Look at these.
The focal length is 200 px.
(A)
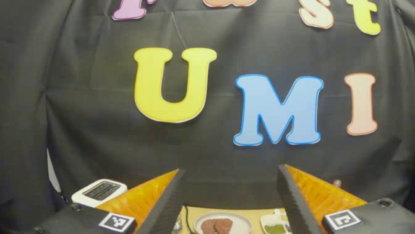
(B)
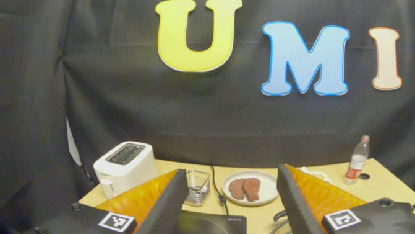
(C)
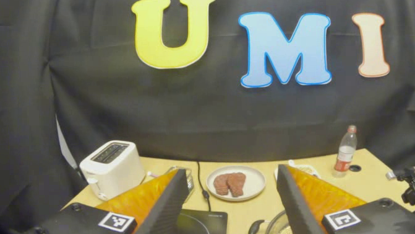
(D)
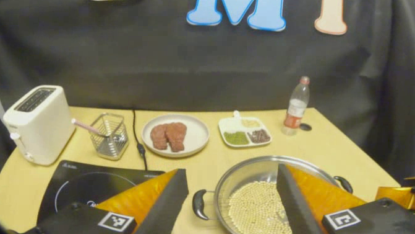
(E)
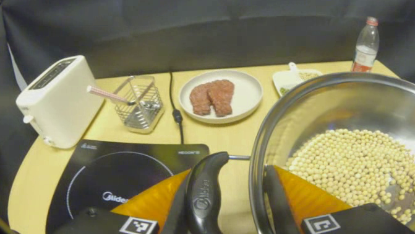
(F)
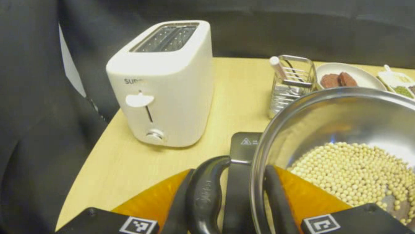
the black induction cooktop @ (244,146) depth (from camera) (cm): 28.7
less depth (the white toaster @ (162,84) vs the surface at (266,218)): surface at (266,218)
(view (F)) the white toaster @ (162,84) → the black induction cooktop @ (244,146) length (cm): 15.4
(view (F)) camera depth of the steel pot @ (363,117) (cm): 19.6
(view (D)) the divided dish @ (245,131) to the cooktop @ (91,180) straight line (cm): 52.6
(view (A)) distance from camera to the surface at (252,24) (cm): 74.3
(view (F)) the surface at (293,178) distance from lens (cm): 12.2
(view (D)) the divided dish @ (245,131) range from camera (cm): 69.3
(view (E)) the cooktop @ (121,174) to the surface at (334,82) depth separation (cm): 13.9
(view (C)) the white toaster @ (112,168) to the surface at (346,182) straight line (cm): 83.5
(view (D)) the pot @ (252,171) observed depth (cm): 46.3
